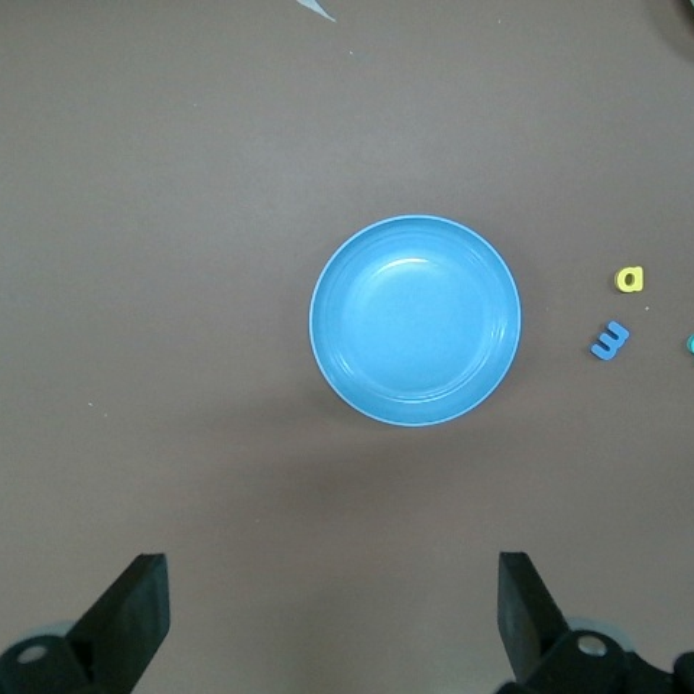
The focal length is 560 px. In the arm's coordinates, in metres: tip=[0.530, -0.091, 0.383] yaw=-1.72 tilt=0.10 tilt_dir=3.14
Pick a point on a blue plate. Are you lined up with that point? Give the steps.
Blue plate: pixel (415, 302)
Spot straight below the gripper: (353, 344)
Gap right in the image ≈ 0.060 m
Gap up in the image ≈ 0.038 m
Image right, in the arm's axes = (cos(yaw), sin(yaw)) = (cos(-1.72), sin(-1.72)) = (-0.149, -0.989)
Image up, in the arm's axes = (-sin(yaw), cos(yaw)) = (0.989, -0.149)
Move = gap right × image right + gap up × image up = 0.060 × (-0.149, -0.989) + 0.038 × (0.989, -0.149) = (0.029, -0.065) m
Goal = tip + move = (0.530, -0.091) + (0.029, -0.065) = (0.559, -0.156) m
Distance to move = √(0.029² + (-0.065)²) = 0.071 m
Lined up (within 0.02 m)? 0.071 ≥ 0.02, so no
